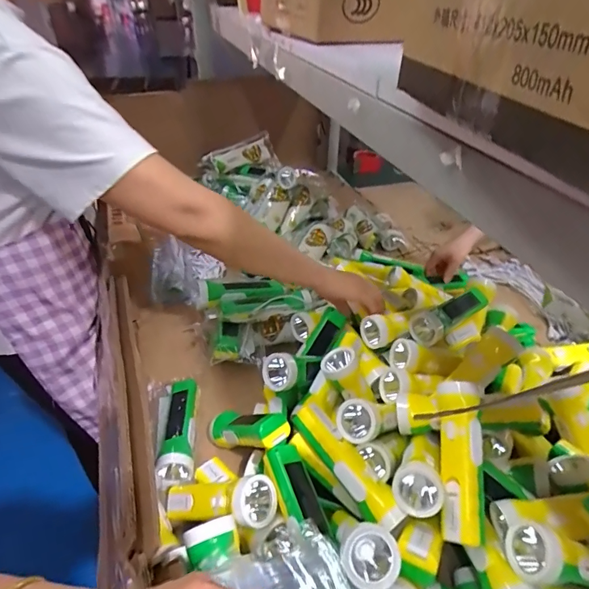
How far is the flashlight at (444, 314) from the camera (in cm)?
69.0
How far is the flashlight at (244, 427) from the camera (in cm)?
57.4
